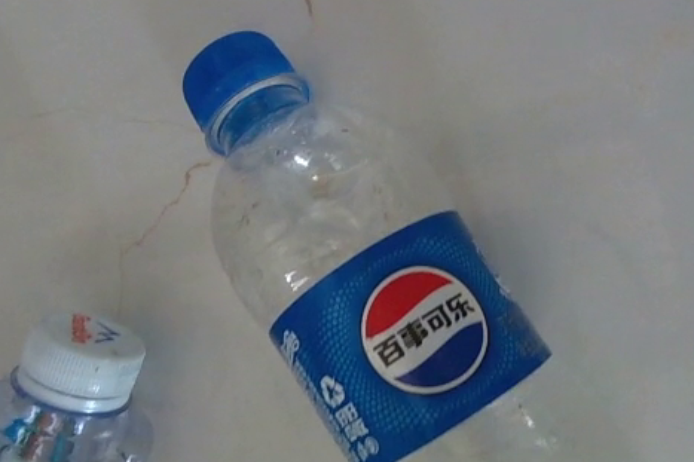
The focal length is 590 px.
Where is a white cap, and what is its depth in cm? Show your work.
Position in the image: (82, 361)
Edge pixels: (24, 344), (134, 381)
Span in pixels = sqrt((134 - 24)^2 + (381 - 344)^2) = 116 px
True span: about 3.1 cm
Distance = focal length * true span / span in pixels = 590 * 3.1 / 116 = 15.8 cm
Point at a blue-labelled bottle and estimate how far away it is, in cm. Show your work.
Position in the image: (347, 250)
Edge pixels: (302, 384), (491, 272)
Span in pixels = sqrt((491 - 302)^2 + (384 - 272)^2) = 220 px
True span: about 4.9 cm
Distance = focal length * true span / span in pixels = 590 * 4.9 / 220 = 13.1 cm
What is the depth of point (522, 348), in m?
0.125
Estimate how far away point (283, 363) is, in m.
0.187
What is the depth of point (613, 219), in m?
0.162
